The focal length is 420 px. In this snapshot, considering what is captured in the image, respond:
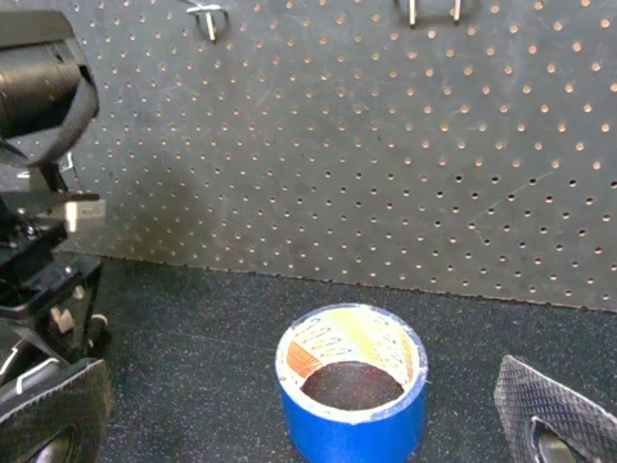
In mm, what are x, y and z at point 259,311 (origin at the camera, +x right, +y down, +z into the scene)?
(-44, 71, 368)

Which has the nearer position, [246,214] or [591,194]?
[591,194]

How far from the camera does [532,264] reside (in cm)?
33.5

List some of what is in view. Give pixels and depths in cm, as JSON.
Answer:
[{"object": "tape roll", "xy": [351, 378], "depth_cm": 29.6}]

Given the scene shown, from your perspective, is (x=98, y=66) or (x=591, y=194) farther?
(x=98, y=66)

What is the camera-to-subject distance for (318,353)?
0.959 ft

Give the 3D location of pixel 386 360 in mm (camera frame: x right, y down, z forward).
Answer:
(54, 90, 291)

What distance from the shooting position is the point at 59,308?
0.286m

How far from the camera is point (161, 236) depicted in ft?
1.434

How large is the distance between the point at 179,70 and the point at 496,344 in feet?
1.105

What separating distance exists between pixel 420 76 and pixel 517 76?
6.4 cm

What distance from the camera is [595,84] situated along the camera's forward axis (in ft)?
0.904

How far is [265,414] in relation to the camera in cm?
27.6

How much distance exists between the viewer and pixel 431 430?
0.256 m

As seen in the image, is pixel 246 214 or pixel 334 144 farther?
pixel 246 214

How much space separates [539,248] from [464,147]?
0.100 meters

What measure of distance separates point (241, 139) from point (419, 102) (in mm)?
152

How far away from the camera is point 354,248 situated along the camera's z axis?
0.378 metres
